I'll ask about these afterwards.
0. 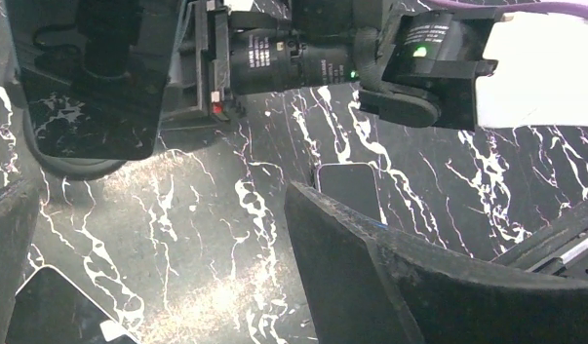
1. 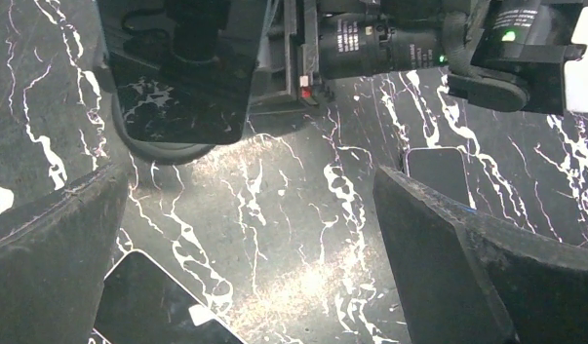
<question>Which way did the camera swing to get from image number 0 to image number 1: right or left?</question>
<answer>left</answer>
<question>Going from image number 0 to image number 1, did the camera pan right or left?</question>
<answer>left</answer>
